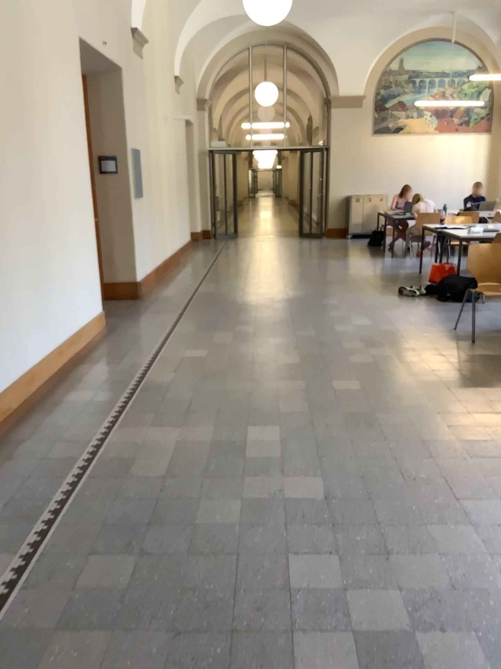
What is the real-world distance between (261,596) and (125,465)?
120 cm

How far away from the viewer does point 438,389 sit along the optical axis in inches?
155

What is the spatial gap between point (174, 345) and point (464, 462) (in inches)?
110

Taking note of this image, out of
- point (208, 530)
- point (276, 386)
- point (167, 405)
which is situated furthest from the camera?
point (276, 386)

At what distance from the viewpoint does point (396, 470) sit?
2.87 metres

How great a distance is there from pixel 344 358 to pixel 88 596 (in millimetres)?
3022

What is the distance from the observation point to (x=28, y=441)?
3.27m

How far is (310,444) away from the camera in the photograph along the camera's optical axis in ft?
10.4

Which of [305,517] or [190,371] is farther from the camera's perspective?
[190,371]

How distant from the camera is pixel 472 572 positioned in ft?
6.99

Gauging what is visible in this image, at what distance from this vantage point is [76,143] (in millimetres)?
4715

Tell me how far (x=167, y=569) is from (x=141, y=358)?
2.68 metres

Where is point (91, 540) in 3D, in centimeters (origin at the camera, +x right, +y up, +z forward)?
(-66, -89, 234)

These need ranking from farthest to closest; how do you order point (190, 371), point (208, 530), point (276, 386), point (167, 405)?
point (190, 371) > point (276, 386) > point (167, 405) > point (208, 530)

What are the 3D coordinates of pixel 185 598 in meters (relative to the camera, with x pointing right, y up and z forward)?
(-0.23, -0.97, 2.01)

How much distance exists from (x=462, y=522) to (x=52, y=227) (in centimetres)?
341

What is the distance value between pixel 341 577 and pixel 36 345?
8.89 feet

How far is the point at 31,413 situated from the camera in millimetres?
3684

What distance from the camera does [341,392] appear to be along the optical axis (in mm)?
3924

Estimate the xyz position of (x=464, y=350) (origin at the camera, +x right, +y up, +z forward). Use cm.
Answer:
(183, -20, 478)

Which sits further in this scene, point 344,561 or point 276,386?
point 276,386

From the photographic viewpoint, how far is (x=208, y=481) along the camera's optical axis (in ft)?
9.19
